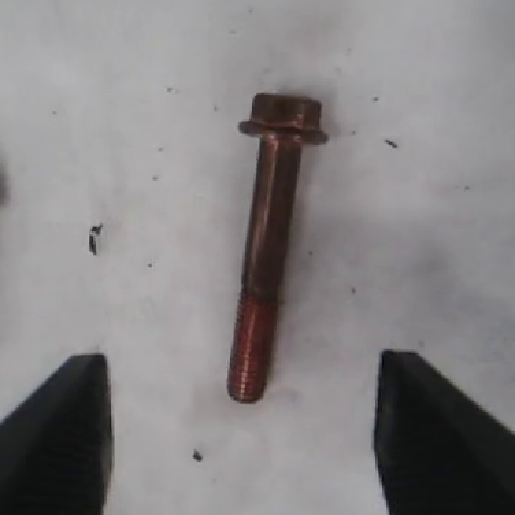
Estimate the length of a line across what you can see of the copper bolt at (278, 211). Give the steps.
Physical span ~ 6.0 cm
Endpoints: (273, 345), (284, 95)
Apparent span = sqrt((284 - 273)**2 + (345 - 95)**2) = 250 px
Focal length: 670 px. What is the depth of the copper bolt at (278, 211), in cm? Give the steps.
Depth = focal length * physical span / apparent span = 670 * 6.0 / 250 = 16.1 cm
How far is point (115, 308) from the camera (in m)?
0.180
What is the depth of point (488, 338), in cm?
14.9
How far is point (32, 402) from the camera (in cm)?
9.7
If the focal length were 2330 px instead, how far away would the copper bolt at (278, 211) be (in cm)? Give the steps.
Depth = focal length * physical span / apparent span = 2330 * 6.0 / 250 = 55.9 cm
